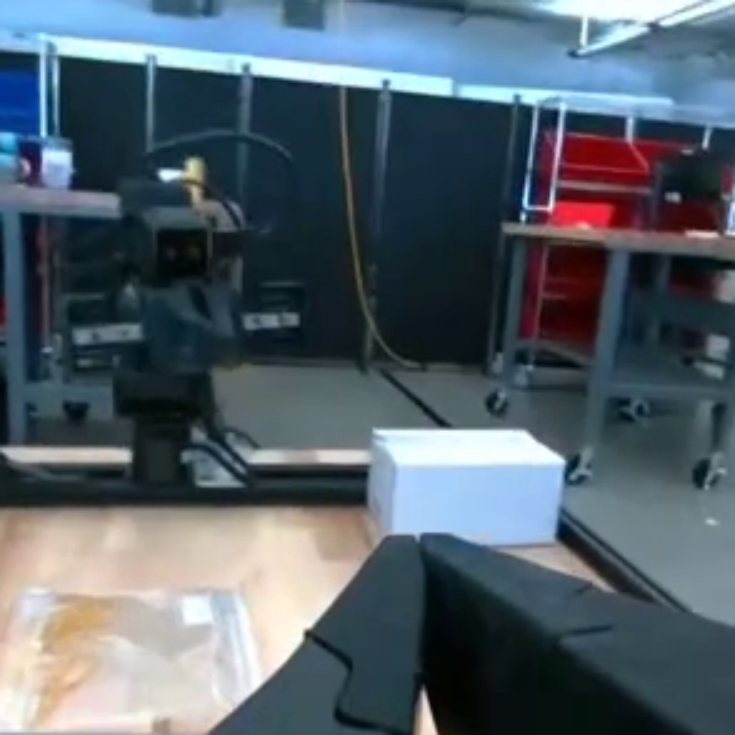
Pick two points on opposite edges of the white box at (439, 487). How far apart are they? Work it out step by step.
Real size ≈ 17.2 cm
Opposite edges: (368, 487), (561, 487)
Size in pixels = 561 − 368 = 193 px
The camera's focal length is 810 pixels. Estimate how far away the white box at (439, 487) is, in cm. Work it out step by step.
Depth = focal length × real size / size in pixels = 810 × 17.2 / 193 = 72.2 cm
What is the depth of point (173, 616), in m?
0.565
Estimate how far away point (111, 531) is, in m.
0.699
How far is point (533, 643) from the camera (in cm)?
6.9
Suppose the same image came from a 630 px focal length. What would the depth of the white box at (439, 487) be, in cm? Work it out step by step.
Depth = focal length × real size / size in pixels = 630 × 17.2 / 193 = 56.1 cm
